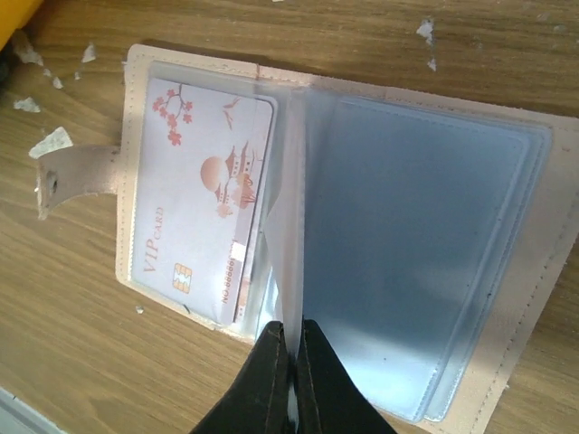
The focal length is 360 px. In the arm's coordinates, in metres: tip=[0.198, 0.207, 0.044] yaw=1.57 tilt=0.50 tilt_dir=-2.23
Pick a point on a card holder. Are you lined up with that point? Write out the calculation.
Card holder: pixel (407, 223)
Spot straight below the gripper: (327, 299)
Gap right in the picture ≈ 0.026 m
Gap up in the picture ≈ 0.028 m
Picture right, in the arm's axes = (cos(yaw), sin(yaw)) = (cos(1.57), sin(1.57)) = (0.001, 1.000)
Picture up, in the arm's axes = (-sin(yaw), cos(yaw)) = (-1.000, 0.001)
Move = gap right × picture right + gap up × picture up = 0.026 × (0.001, 1.000) + 0.028 × (-1.000, 0.001) = (-0.028, 0.026) m
Goal = tip + move = (0.198, 0.207) + (-0.028, 0.026) = (0.170, 0.233) m
Distance to move = √((-0.028)² + 0.026²) = 0.038 m
Lined up (within 0.02 m)? 0.038 ≥ 0.02, so no
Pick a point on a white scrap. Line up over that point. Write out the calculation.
White scrap: pixel (59, 139)
Spot straight below the gripper: (327, 299)
Gap right in the picture ≈ -0.136 m
Gap up in the picture ≈ 0.059 m
Picture right, in the arm's axes = (cos(yaw), sin(yaw)) = (cos(1.57), sin(1.57)) = (0.001, 1.000)
Picture up, in the arm's axes = (-sin(yaw), cos(yaw)) = (-1.000, 0.001)
Move = gap right × picture right + gap up × picture up = -0.136 × (0.001, 1.000) + 0.059 × (-1.000, 0.001) = (-0.059, -0.136) m
Goal = tip + move = (0.198, 0.207) + (-0.059, -0.136) = (0.139, 0.071) m
Distance to move = √((-0.059)² + (-0.136)²) = 0.148 m
Lined up before moving (within 0.02 m)? 0.148 ≥ 0.02, so no
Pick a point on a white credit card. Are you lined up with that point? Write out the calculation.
White credit card: pixel (204, 145)
Spot straight below the gripper: (327, 299)
Gap right in the picture ≈ -0.048 m
Gap up in the picture ≈ 0.054 m
Picture right, in the arm's axes = (cos(yaw), sin(yaw)) = (cos(1.57), sin(1.57)) = (0.001, 1.000)
Picture up, in the arm's axes = (-sin(yaw), cos(yaw)) = (-1.000, 0.001)
Move = gap right × picture right + gap up × picture up = -0.048 × (0.001, 1.000) + 0.054 × (-1.000, 0.001) = (-0.054, -0.048) m
Goal = tip + move = (0.198, 0.207) + (-0.054, -0.048) = (0.144, 0.159) m
Distance to move = √((-0.054)² + (-0.048)²) = 0.072 m
Lined up (within 0.02 m)? 0.072 ≥ 0.02, so no
